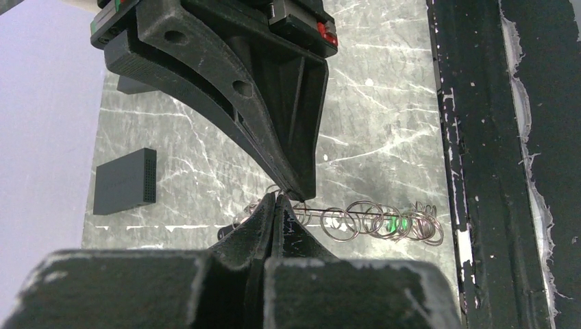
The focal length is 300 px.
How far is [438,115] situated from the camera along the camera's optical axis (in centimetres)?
31.7

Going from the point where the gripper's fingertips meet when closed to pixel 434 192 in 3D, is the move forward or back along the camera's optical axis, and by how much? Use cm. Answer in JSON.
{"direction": "forward", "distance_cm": 15.6}

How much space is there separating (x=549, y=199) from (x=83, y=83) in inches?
33.14

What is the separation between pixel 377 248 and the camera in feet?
1.061

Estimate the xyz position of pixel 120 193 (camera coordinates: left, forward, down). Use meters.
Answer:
(0.313, 0.545, 0.051)

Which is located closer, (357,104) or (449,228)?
(449,228)

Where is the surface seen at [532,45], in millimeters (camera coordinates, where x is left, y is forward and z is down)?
(-233, 281, -116)

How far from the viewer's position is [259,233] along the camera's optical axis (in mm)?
94

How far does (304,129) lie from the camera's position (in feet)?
0.559

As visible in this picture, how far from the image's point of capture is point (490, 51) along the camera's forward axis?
300 mm

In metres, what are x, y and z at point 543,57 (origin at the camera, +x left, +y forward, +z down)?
(-0.238, 0.275, -0.102)

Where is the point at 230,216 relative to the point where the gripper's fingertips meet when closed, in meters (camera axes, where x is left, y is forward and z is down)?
(0.081, 0.286, 0.056)

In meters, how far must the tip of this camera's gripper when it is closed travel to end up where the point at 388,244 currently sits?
0.214

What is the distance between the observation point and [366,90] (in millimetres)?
363

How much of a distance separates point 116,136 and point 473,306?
0.683 m

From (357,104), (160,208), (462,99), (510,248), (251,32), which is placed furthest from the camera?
(160,208)

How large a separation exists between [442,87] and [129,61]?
310 millimetres

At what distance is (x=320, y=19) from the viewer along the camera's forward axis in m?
0.150

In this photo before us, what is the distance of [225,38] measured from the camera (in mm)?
119

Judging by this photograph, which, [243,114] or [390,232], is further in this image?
[390,232]

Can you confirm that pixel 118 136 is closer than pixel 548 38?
No

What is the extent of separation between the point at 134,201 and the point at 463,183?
50.5cm

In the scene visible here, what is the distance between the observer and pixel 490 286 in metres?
0.267

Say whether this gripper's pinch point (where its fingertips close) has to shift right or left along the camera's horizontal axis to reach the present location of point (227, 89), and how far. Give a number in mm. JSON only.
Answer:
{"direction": "left", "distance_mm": 21}

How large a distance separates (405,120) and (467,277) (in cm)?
17.1

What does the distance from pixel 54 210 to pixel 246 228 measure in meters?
0.689

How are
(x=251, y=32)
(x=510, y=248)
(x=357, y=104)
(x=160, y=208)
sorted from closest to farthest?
(x=251, y=32) → (x=510, y=248) → (x=357, y=104) → (x=160, y=208)
